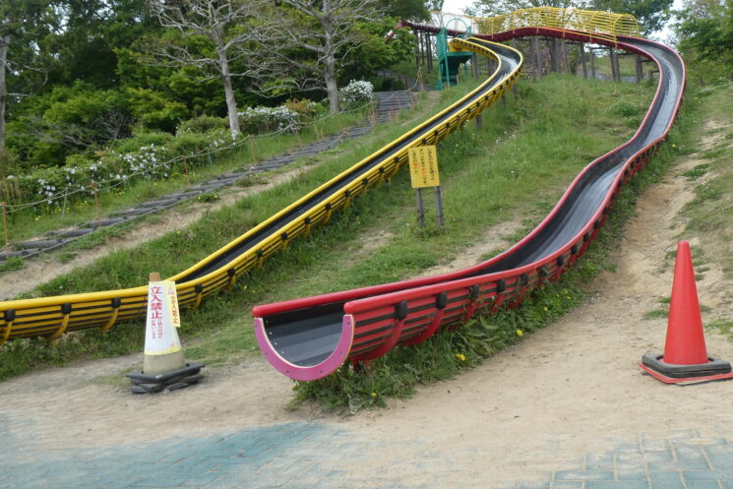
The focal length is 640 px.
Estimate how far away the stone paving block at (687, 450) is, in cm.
355.3
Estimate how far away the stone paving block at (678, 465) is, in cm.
337.7
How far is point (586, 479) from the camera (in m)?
3.369
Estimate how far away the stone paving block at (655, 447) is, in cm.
371.4
